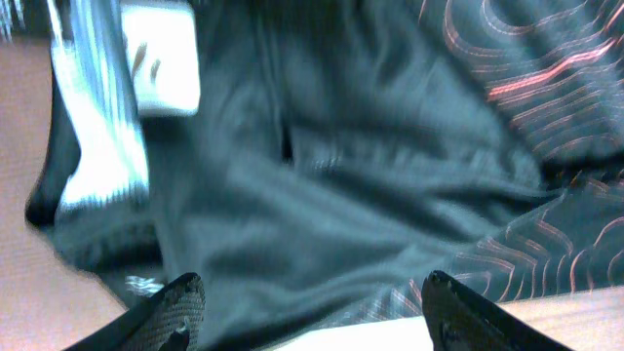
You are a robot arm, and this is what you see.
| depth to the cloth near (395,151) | 149 mm |
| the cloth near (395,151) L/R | right |
